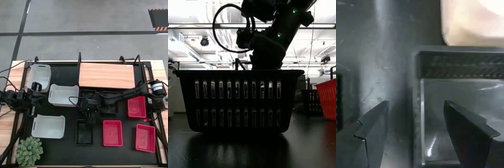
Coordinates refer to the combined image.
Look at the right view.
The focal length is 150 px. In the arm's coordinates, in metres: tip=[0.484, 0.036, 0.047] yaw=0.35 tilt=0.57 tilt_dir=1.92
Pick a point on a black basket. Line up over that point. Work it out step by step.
Black basket: at (477, 102)
Where the gripper would land: (415, 112)
Offset right in the image ~ 0.067 m
Offset up in the image ~ 0.011 m
Image right, in the arm's axes = (cos(yaw), sin(yaw)) = (cos(0.35), sin(0.35)) = (0.939, 0.343)
Image up, in the arm's axes = (-sin(yaw), cos(yaw)) = (-0.343, 0.939)
Move = offset right * image right + offset up * image up = 0.067 * (0.939, 0.343) + 0.011 * (-0.343, 0.939) = (0.059, 0.033) m
Target = tip + move = (0.484, 0.036) + (0.059, 0.033) = (0.543, 0.069) m
Distance to move = sqrt(0.059**2 + 0.033**2) = 0.068 m
Lined up to begin with (within 0.02 m)? 0.068 >= 0.02, so no
